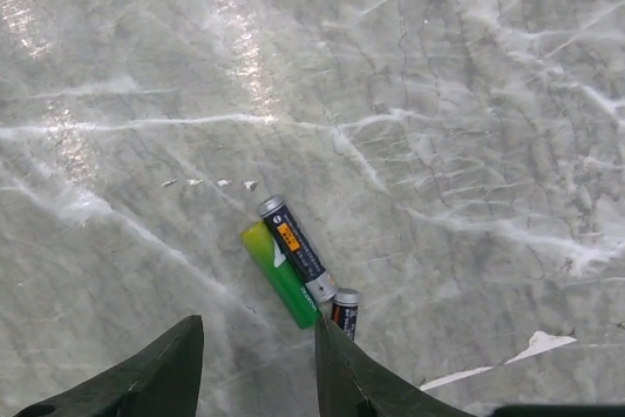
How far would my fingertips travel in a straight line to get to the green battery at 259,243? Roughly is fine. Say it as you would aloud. thirty-two millimetres
